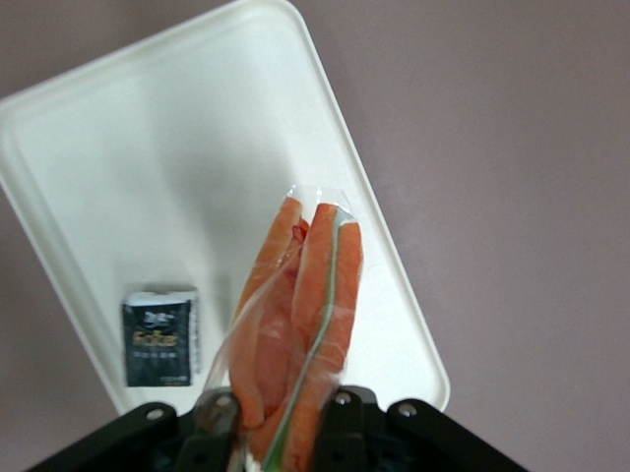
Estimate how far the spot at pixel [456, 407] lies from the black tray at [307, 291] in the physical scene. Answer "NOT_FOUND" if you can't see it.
NOT_FOUND
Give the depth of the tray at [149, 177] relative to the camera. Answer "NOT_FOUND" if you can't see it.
12.1 inches
